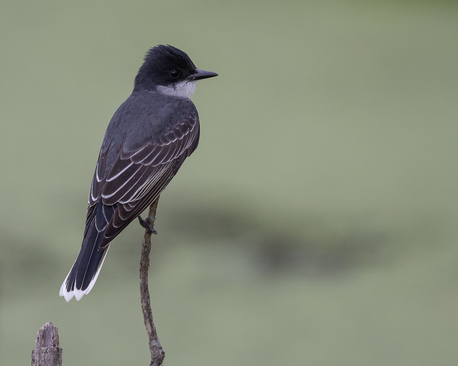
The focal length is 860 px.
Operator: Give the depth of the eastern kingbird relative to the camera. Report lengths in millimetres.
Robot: 541
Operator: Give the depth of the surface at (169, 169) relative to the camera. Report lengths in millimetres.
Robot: 557
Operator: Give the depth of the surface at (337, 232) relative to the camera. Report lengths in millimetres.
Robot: 739
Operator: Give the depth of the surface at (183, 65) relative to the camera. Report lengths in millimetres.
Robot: 601
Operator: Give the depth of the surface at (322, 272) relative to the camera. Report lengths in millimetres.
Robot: 710
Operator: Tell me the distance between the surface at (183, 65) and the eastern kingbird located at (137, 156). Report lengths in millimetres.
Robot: 93
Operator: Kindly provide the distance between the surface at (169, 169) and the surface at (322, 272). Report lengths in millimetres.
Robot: 209
